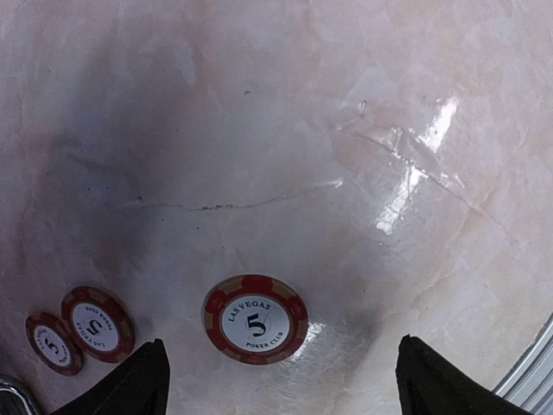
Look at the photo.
Input: Estimate how far the surface at <309, 95> lies from the surface at <398, 178> in the physical scene. Roughly is fine.
Output: 41mm
Input: Estimate how far the surface at <130, 144> lies from the surface at <387, 58> in the physical scene. Roughly is fine.
Output: 96mm
Input: Estimate how far from the lens the surface at <387, 58> is. Roughly is fine.
Output: 91mm
Input: Give me the depth of the surface at <130, 144>. Roughly is fine.
Output: 100mm
Input: dist the surface at <232, 247> to the surface at <298, 297>? Roughly is fine.
Output: 30mm
Input: Looking at this photo, what's the depth of the surface at <298, 297>? Roughly is fine.
Output: 109mm
Input: the depth at the surface at <529, 265>? Roughly is fine.
Output: 104mm
